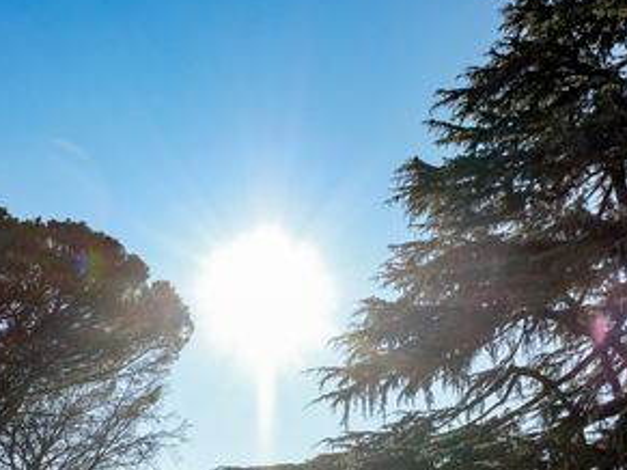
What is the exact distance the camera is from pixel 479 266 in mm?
9882

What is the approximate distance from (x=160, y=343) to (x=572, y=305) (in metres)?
14.2

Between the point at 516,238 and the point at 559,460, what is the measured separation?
2.95 meters

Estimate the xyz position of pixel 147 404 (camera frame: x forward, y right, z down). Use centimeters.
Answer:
(2418, -480, 504)

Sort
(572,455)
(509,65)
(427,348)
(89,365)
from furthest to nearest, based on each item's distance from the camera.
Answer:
(89,365), (509,65), (427,348), (572,455)

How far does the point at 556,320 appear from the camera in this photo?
10520 millimetres

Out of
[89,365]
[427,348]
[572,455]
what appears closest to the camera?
[572,455]

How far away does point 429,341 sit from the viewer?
32.7 feet

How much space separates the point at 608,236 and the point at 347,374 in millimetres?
3821

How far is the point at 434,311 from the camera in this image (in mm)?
9977

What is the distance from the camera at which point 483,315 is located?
32.8 ft

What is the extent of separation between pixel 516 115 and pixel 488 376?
3.67 meters

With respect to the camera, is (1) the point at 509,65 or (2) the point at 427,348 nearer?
(2) the point at 427,348

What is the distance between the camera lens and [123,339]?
21276 mm

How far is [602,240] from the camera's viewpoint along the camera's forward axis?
9.23 meters

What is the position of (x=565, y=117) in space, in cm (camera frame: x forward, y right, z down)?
(1004, 323, -151)

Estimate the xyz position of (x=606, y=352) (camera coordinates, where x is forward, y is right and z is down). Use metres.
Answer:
(10.06, 3.88, 1.55)

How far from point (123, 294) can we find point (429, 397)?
40.4ft

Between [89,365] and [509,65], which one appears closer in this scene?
[509,65]

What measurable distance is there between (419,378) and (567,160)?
3.46 metres

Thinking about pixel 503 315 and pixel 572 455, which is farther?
pixel 503 315

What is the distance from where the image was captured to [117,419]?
2426 cm

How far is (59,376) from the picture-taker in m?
21.0
